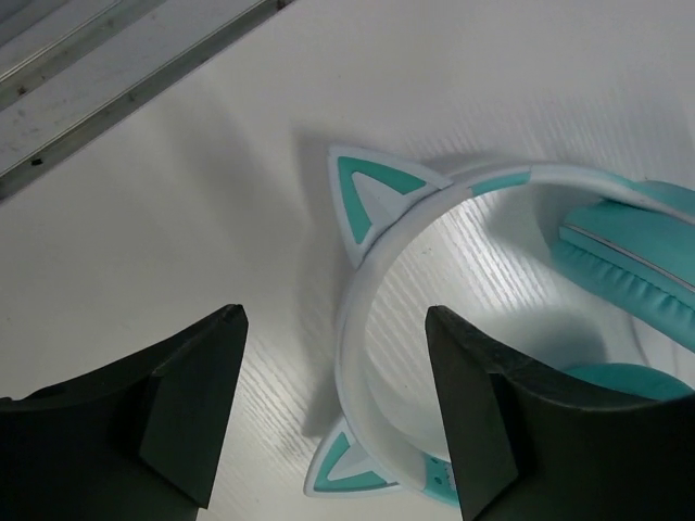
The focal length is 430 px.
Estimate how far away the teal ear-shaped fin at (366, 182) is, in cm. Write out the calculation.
Real size: about 4.0 cm
Edges: (334, 146), (398, 218)
Size in pixels = sqrt((398 - 334)^2 + (218 - 146)^2) = 96 px
Depth = focal length * real size / size in pixels = 430 * 4.0 / 96 = 17.9 cm
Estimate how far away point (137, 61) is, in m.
0.172
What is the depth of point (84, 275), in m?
0.188
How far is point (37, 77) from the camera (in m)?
0.172
